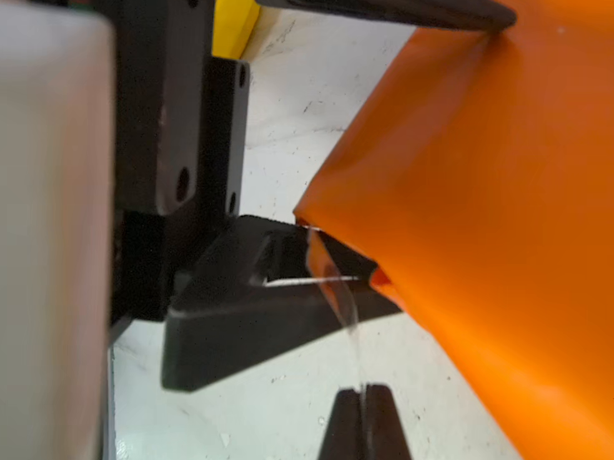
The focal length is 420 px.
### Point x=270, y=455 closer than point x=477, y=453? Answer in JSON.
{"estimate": false}

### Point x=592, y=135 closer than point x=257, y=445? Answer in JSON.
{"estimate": true}

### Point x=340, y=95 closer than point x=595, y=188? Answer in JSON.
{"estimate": false}

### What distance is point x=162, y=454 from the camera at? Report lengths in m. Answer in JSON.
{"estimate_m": 0.289}

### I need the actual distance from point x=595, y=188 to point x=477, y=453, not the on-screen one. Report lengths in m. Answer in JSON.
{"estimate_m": 0.115}

